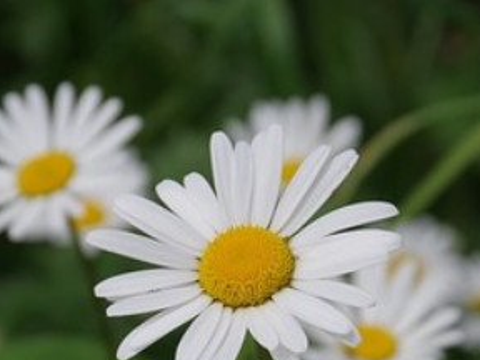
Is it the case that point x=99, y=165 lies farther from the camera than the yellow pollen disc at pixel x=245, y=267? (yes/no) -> yes
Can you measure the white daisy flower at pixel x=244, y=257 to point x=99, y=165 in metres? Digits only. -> 0.120
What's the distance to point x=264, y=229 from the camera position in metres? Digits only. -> 0.396
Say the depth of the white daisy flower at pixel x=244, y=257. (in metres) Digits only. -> 0.393
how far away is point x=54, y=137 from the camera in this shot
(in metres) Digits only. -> 0.529
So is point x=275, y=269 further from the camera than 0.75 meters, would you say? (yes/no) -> no
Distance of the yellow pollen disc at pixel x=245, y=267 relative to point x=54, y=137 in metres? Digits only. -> 0.144
